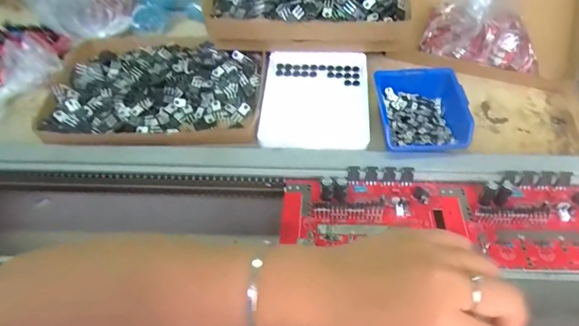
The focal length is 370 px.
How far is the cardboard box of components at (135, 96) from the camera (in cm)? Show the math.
Edges: (51, 90), (263, 90)
True size: about 32.6 cm
Size in pixels = 263 - 51 = 212 px
Depth = focal length * true size / size in pixels = 370 * 32.6 / 212 = 56.9 cm
